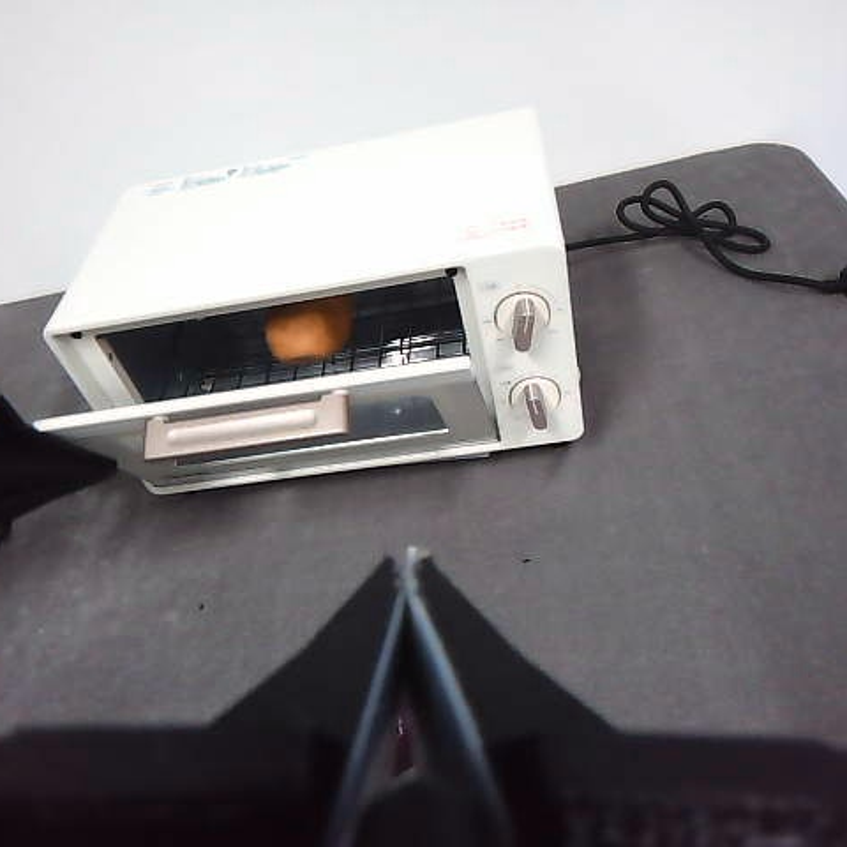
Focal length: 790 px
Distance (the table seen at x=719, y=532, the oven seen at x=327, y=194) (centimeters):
37.7
